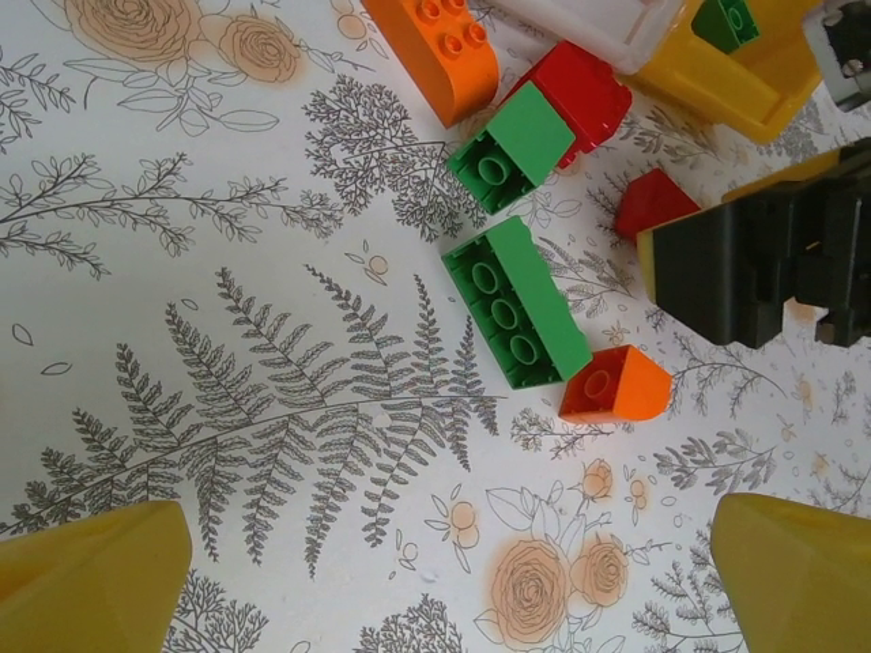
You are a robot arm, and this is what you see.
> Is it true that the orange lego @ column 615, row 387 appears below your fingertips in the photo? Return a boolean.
false
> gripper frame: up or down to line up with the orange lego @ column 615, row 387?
down
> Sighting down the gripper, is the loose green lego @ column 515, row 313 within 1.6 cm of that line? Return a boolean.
false
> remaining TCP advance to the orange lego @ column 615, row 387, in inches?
4.4 in
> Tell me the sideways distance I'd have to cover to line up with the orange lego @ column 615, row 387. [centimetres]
6.8 cm to the right
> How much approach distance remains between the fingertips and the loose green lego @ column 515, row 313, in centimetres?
11.4 cm
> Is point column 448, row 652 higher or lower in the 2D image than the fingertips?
lower
